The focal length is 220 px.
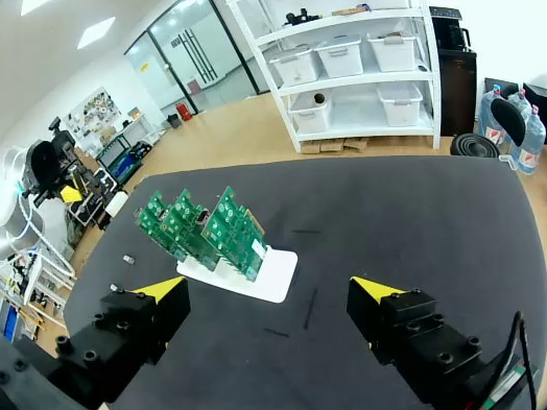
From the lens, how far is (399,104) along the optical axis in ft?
3.828

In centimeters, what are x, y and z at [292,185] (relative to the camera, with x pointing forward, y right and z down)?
(42.7, 3.7, -3.9)

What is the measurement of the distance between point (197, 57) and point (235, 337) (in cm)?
406.1

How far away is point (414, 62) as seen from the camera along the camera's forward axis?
3.098 feet

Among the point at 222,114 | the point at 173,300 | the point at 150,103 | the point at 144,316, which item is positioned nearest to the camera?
the point at 144,316

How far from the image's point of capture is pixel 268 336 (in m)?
0.249

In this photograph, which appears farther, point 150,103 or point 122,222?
point 150,103

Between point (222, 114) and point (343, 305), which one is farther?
point (222, 114)

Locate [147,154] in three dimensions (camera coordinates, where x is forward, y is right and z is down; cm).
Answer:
(362.3, -238.6, -94.6)

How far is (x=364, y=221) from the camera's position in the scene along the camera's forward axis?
0.312 m

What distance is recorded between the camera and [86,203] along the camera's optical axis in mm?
2369

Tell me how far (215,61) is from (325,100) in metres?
2.655

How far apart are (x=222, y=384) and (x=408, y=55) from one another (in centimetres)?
155.6

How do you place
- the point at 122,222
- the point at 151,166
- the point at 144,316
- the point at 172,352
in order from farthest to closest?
the point at 151,166, the point at 122,222, the point at 172,352, the point at 144,316

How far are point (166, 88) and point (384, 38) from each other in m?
4.234

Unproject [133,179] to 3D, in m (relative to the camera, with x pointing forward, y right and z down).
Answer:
(3.093, -2.314, -0.408)

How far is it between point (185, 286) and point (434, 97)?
156.6 centimetres

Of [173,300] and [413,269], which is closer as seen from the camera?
[173,300]

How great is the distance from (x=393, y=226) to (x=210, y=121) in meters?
3.561

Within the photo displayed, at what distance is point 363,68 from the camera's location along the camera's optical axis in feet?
3.827

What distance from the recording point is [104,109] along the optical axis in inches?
117.20

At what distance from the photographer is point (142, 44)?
287.1cm

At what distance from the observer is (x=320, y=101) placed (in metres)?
1.360
